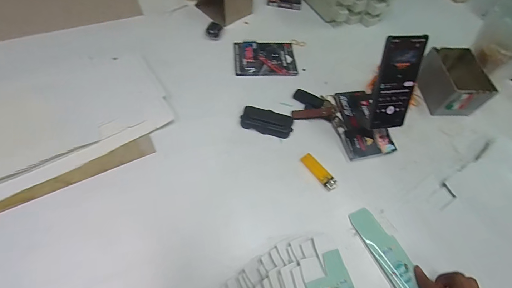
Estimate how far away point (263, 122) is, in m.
0.549
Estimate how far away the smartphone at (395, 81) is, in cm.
47.2
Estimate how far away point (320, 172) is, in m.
0.500
